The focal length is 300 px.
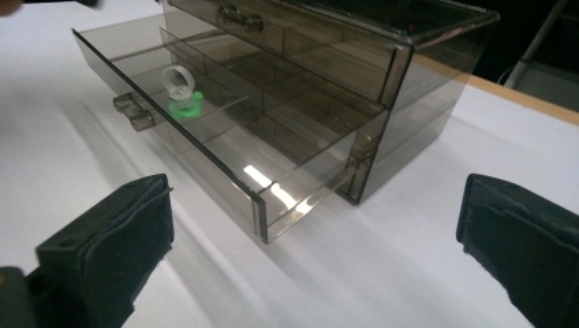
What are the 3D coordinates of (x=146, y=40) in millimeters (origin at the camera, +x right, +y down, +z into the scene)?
(-126, -109, 261)

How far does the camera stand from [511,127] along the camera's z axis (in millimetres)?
289

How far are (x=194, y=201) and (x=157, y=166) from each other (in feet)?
0.15

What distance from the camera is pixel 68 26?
1.303 feet

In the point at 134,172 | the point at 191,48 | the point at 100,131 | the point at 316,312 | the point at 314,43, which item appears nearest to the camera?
the point at 316,312

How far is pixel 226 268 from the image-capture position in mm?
151

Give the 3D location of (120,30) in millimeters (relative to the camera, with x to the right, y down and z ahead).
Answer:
(-138, -109, 241)

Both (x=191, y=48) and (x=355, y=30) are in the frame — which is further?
(x=191, y=48)

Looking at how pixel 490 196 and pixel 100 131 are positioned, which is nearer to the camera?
pixel 490 196

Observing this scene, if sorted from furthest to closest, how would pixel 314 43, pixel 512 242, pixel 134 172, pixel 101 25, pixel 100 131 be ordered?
pixel 101 25 > pixel 100 131 > pixel 134 172 > pixel 314 43 > pixel 512 242

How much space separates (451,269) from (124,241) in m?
0.16

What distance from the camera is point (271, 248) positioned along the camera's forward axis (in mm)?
162

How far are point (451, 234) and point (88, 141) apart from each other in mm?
258

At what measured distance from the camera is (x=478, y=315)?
143 millimetres

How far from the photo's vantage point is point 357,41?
5.77 inches

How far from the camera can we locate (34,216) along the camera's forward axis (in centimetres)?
16.5

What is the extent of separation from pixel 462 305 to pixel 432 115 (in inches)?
4.87

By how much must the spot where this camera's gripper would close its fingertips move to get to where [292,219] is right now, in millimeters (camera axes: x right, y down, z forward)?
(-7, 19, 25)

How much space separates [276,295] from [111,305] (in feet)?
0.30

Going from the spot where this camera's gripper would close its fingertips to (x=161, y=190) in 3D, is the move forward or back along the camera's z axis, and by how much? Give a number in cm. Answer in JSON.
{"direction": "back", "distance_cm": 3.0}

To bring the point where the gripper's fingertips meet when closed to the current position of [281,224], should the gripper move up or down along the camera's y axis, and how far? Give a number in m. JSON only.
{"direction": "down", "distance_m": 0.021}

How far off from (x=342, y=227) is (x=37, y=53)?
1.233 ft

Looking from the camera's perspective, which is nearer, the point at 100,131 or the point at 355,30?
the point at 355,30

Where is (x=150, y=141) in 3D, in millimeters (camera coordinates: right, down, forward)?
(-105, -17, 225)

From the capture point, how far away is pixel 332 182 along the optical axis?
0.15 meters

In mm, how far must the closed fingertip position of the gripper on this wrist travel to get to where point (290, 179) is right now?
13

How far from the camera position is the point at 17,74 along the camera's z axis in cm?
28.5
